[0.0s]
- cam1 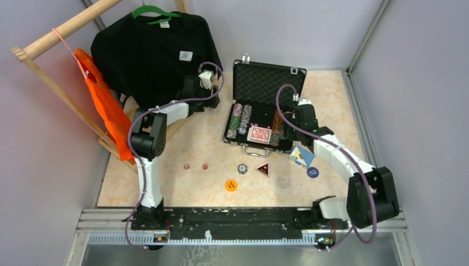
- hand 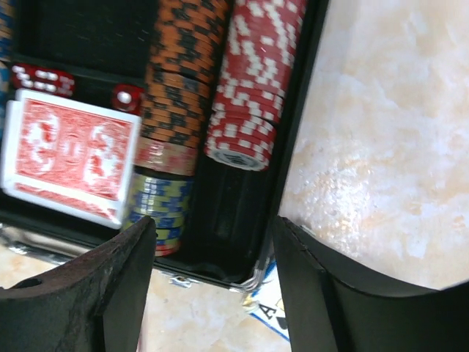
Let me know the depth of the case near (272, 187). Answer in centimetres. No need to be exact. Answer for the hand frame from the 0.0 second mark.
Approx. 19 cm.

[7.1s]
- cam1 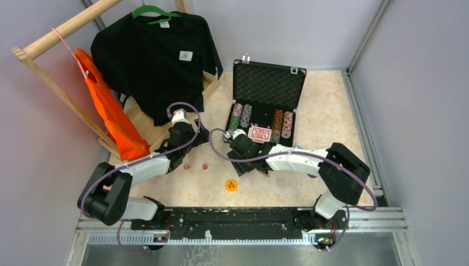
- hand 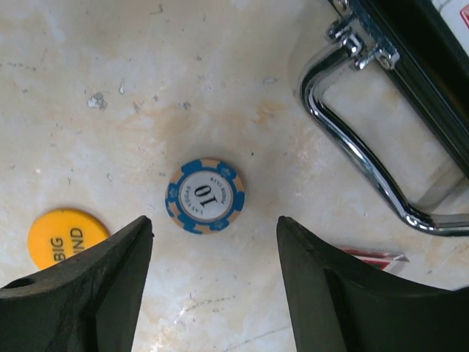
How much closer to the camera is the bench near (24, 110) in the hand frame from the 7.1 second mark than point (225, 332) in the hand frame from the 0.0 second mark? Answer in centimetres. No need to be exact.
9 cm.

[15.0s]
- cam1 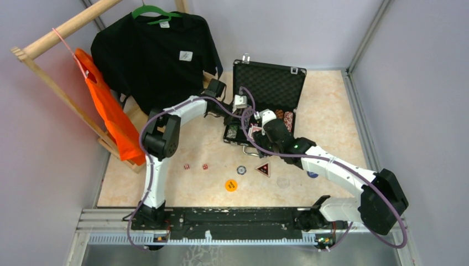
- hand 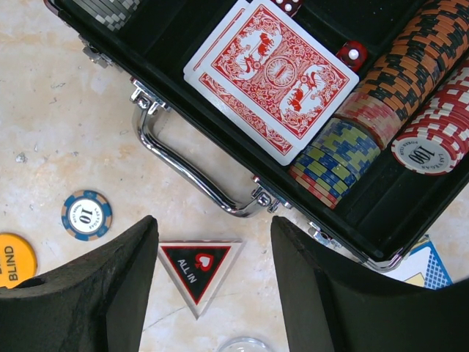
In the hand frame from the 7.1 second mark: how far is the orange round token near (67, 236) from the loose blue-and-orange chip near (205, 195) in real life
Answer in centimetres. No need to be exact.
Approx. 8 cm.

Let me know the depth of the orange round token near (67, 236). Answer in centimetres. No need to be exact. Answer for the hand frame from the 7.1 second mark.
Approx. 17 cm.

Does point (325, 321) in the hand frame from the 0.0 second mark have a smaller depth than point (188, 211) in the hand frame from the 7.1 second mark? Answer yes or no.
Yes.

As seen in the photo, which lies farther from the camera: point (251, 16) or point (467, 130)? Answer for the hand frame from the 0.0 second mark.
Point (467, 130).

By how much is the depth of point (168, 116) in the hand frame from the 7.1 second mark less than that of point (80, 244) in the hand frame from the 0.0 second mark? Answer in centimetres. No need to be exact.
5 cm.

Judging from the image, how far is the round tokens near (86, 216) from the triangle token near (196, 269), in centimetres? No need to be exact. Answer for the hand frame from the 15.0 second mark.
Approx. 10 cm.

